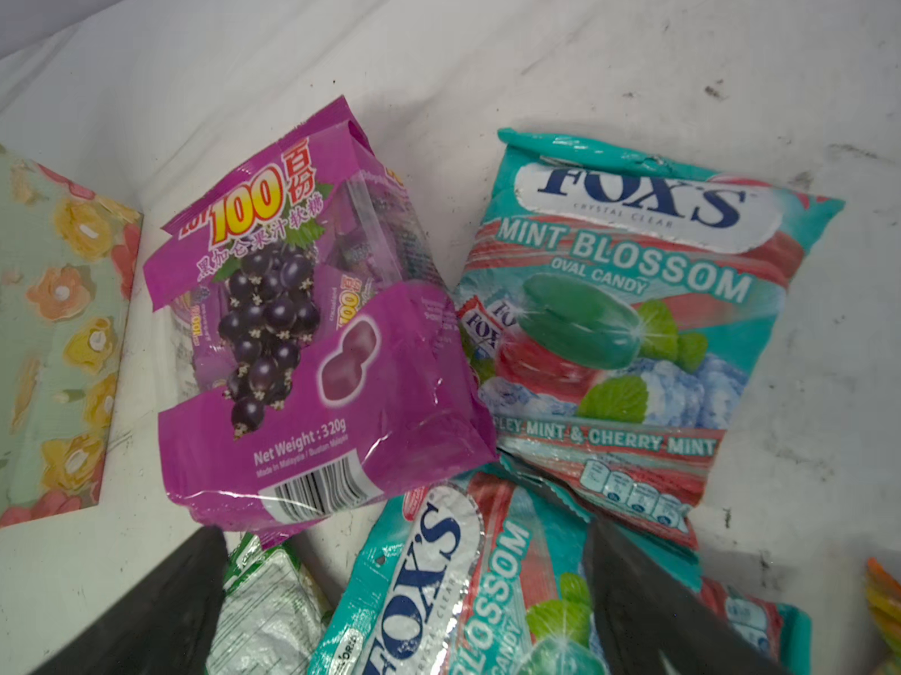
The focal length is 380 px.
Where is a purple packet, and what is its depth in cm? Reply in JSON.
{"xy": [324, 407], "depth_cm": 15.9}
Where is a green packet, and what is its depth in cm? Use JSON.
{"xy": [275, 612], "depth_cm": 19.0}
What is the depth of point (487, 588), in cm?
15.1
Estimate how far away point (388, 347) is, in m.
0.143
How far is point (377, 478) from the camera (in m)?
0.146
